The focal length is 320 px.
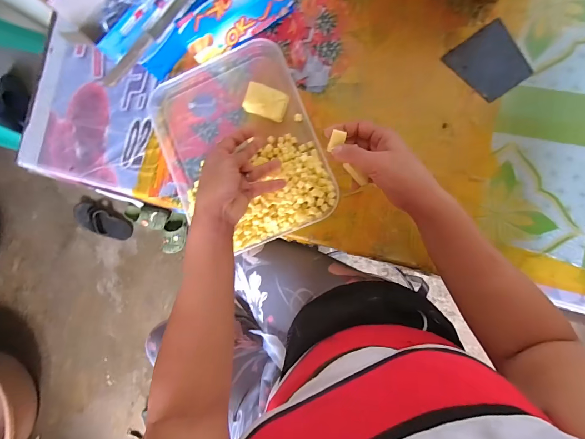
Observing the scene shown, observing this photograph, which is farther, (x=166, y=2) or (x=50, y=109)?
(x=50, y=109)

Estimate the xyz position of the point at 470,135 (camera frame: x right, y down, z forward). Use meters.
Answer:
(0.263, -0.124, 0.466)

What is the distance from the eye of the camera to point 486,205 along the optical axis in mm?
452

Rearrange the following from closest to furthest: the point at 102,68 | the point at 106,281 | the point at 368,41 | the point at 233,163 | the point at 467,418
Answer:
1. the point at 467,418
2. the point at 233,163
3. the point at 368,41
4. the point at 102,68
5. the point at 106,281

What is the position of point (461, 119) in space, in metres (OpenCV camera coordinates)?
(0.252, -0.149, 0.470)

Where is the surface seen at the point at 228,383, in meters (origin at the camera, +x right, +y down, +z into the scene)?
(-0.074, 0.187, 0.360)

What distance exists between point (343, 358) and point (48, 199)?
5.477 feet

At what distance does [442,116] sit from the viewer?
1.563 feet

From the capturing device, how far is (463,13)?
48.2cm

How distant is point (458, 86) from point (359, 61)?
15.4 cm

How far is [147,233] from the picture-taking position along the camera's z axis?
133.2 cm

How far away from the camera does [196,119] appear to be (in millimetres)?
533

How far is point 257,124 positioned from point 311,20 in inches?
7.58

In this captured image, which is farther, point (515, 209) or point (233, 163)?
point (515, 209)

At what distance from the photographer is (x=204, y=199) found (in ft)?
1.192

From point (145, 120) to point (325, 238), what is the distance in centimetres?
36.9

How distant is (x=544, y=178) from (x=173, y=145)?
570 millimetres

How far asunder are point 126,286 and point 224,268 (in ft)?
3.955

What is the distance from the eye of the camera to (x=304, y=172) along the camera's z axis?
0.475m

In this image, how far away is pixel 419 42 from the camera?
19.21 inches

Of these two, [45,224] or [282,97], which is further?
[45,224]

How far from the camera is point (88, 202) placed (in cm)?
139.6

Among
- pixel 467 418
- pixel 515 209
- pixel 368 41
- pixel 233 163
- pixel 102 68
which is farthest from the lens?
pixel 102 68
